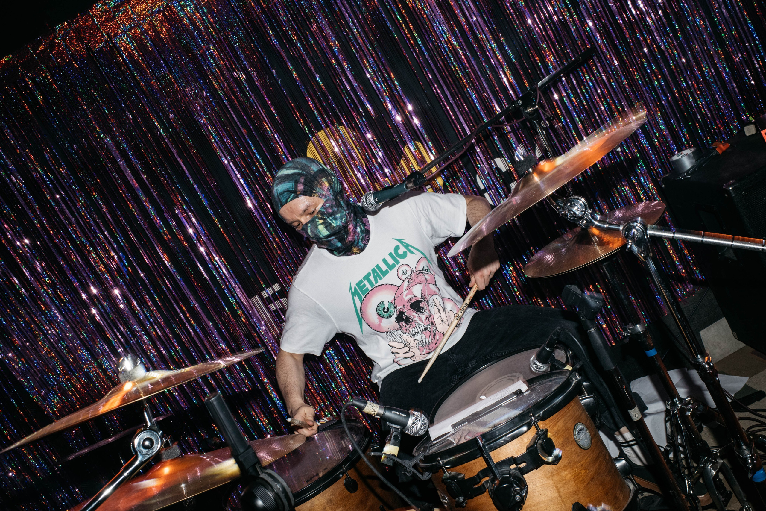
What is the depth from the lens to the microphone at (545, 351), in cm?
130.0
